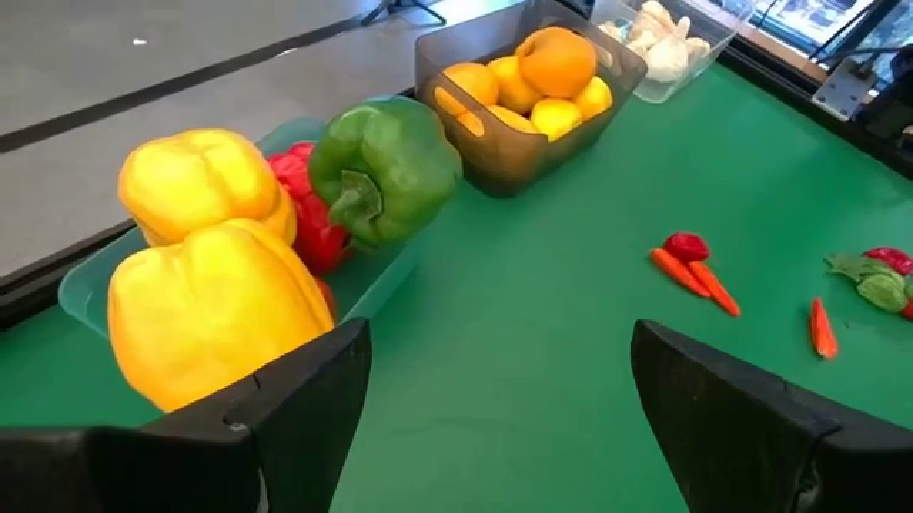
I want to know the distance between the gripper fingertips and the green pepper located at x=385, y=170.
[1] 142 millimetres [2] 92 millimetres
1

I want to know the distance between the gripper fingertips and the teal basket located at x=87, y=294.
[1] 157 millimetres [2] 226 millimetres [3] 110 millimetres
2

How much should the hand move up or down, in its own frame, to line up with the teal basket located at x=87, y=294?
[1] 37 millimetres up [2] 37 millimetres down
2

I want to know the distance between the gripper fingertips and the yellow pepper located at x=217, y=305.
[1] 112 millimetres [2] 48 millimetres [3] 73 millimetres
1

